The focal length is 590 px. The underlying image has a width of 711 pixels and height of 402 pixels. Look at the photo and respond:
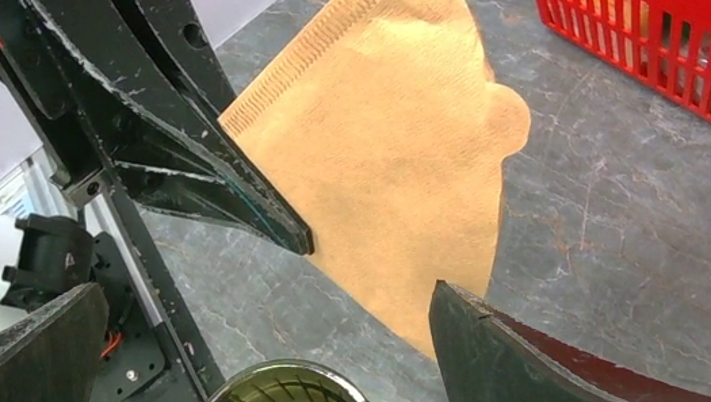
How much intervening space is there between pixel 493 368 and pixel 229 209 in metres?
0.13

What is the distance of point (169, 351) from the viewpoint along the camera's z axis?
21.45 inches

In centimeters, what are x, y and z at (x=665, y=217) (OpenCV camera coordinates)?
(23.5, 1.3, 48.2)

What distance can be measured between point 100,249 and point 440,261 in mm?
540

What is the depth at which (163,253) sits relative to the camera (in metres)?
0.61

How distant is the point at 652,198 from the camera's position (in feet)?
1.62

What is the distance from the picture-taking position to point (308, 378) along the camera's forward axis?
0.930ft

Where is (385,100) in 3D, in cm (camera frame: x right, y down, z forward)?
(0.7, -2.6, 15.6)

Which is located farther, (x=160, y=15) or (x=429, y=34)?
(x=160, y=15)

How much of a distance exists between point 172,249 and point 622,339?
0.42 m

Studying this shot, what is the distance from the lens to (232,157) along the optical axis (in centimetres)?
19.2

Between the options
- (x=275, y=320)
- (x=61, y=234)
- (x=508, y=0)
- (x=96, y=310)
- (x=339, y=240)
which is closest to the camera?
(x=96, y=310)

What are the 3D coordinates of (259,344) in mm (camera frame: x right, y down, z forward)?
(-89, 132, 525)

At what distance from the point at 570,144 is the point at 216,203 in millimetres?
402

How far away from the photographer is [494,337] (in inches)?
4.33

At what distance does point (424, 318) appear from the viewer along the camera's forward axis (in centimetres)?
19.5

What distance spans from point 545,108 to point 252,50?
1.208 feet

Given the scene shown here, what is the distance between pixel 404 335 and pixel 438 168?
0.239 ft

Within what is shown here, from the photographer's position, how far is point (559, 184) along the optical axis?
52.0 centimetres

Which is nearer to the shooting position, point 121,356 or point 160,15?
point 160,15

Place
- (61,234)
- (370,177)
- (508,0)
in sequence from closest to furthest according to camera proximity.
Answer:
(370,177)
(61,234)
(508,0)

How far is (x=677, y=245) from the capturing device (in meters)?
0.47

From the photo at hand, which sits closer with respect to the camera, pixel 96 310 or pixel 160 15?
pixel 96 310
